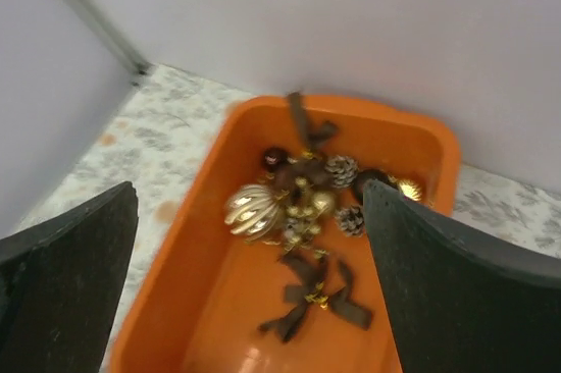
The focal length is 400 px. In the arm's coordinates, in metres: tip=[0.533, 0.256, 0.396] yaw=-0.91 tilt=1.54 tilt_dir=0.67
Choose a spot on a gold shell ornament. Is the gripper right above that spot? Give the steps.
Gold shell ornament: pixel (254, 214)
Going straight down, the gripper lands at: (367, 358)
Error right in the image ≈ -0.096 m
Error up in the image ≈ 0.148 m
Image right, in the arm's axes = (cos(yaw), sin(yaw)) = (cos(-0.91), sin(-0.91)) = (0.614, -0.790)
Image up, in the arm's axes = (-sin(yaw), cos(yaw)) = (0.790, 0.614)
Move = error right × image right + error up × image up = -0.096 × (0.614, -0.790) + 0.148 × (0.790, 0.614) = (0.058, 0.167) m
New position = tip + move = (0.533, 0.256) + (0.058, 0.167) = (0.591, 0.423) m
Distance to move = √(0.058² + 0.167²) = 0.177 m
Lined up (within 0.02 m)? 0.177 ≥ 0.02, so no
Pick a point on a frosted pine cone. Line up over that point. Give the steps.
Frosted pine cone: pixel (341, 166)
Going straight down, the gripper lands at: (367, 358)
Error right in the image ≈ 0.011 m (measured in the arm's xy plane; from this camera angle, the point appears left of the landing spot)
Error up in the image ≈ 0.202 m
Image right, in the arm's axes = (cos(yaw), sin(yaw)) = (cos(-0.91), sin(-0.91)) = (0.614, -0.790)
Image up, in the arm's axes = (-sin(yaw), cos(yaw)) = (0.790, 0.614)
Move = error right × image right + error up × image up = 0.011 × (0.614, -0.790) + 0.202 × (0.790, 0.614) = (0.166, 0.115) m
New position = tip + move = (0.533, 0.256) + (0.166, 0.115) = (0.699, 0.371) m
Distance to move = √(0.166² + 0.115²) = 0.202 m
Lined up already (within 0.02 m)? 0.202 ≥ 0.02, so no
